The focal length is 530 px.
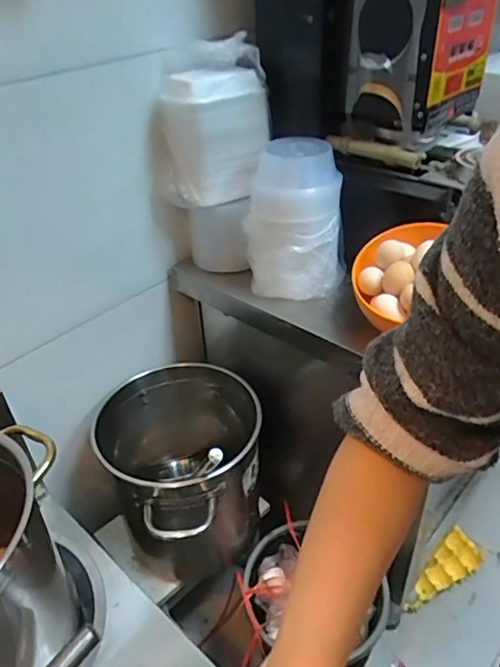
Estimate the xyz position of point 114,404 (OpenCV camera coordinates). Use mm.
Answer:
(-278, 145, 1074)

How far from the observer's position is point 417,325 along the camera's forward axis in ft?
1.049

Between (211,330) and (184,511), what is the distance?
429mm

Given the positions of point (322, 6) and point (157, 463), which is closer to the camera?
point (322, 6)

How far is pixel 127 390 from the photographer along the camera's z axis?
1.072 m

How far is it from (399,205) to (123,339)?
2.031 feet

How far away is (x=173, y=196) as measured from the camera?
37.63 inches

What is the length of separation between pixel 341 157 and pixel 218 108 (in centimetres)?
23.0

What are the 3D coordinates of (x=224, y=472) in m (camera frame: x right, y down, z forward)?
(-0.043, 0.228, 0.866)

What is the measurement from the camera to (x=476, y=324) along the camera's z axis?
0.294 metres

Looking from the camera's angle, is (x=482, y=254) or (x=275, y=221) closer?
(x=482, y=254)

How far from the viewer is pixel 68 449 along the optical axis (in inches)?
42.51

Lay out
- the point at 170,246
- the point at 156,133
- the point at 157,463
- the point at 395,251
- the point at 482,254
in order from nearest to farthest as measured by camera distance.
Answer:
the point at 482,254 → the point at 395,251 → the point at 156,133 → the point at 170,246 → the point at 157,463

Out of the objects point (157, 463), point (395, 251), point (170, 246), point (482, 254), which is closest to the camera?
point (482, 254)

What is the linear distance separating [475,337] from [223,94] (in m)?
0.703

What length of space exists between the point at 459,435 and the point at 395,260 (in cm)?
50.5

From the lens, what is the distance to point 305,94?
93.6cm

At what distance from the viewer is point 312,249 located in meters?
0.873

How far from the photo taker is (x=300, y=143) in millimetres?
868

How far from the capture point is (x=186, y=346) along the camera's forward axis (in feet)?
3.814

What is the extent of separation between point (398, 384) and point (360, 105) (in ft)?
2.330

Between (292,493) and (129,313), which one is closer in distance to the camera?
(129,313)

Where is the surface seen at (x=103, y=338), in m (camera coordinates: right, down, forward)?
(-0.296, 0.010, 1.062)
